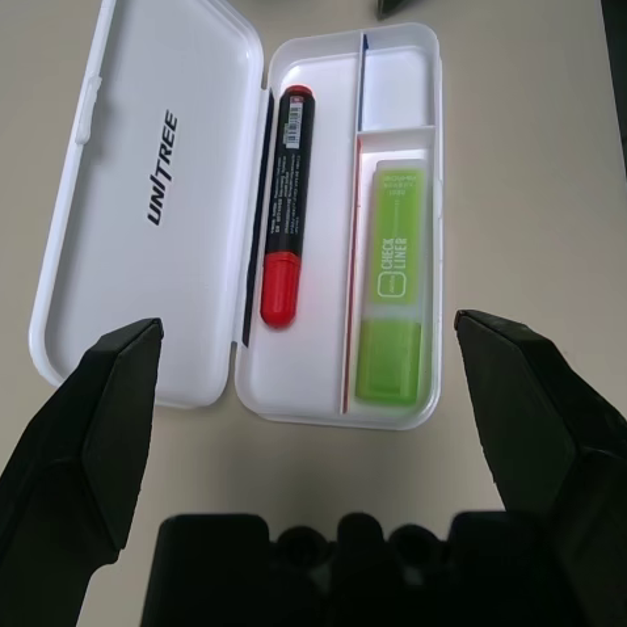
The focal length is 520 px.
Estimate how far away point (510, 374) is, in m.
0.10
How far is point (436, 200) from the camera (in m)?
0.24
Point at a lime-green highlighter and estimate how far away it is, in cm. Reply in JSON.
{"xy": [395, 266], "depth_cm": 23.1}
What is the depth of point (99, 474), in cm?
8.5
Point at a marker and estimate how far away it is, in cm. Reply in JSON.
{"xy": [293, 141], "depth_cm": 25.5}
